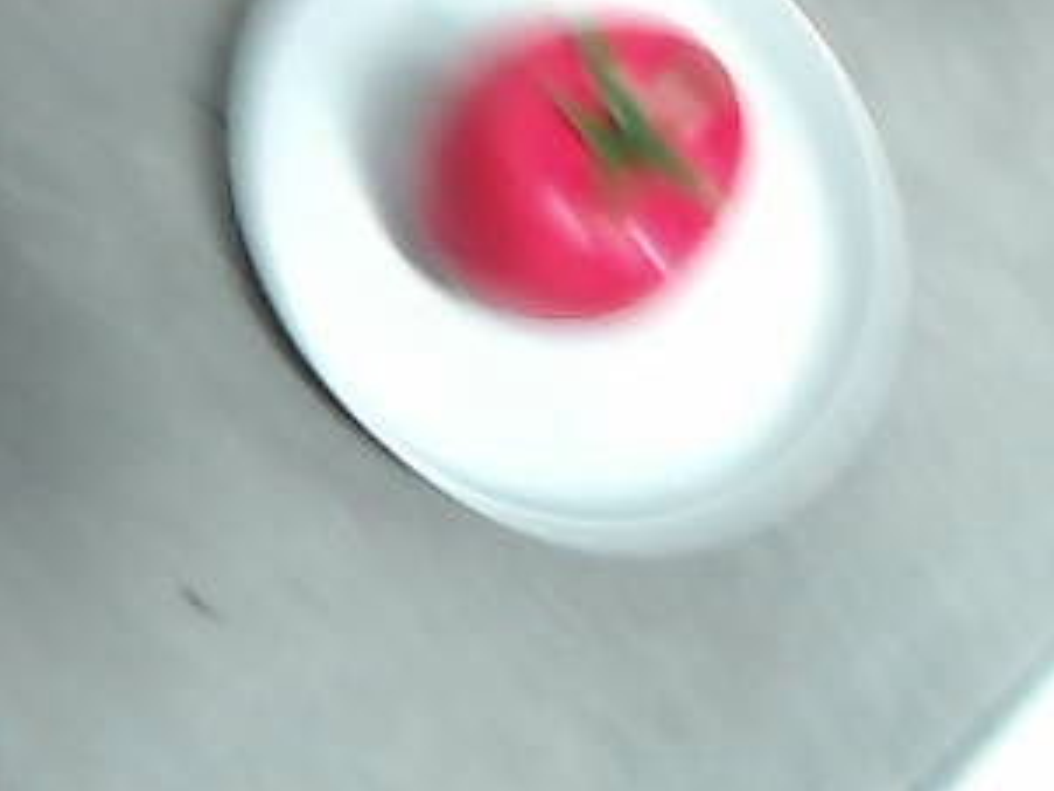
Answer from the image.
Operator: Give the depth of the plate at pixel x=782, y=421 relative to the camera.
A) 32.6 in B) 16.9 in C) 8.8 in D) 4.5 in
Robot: B)
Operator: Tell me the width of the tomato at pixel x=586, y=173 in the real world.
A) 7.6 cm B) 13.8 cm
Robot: A)
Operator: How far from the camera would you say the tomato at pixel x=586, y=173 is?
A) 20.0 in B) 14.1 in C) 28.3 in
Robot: B)
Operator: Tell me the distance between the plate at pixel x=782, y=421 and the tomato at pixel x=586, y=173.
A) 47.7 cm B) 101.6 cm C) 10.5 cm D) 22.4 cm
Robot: C)
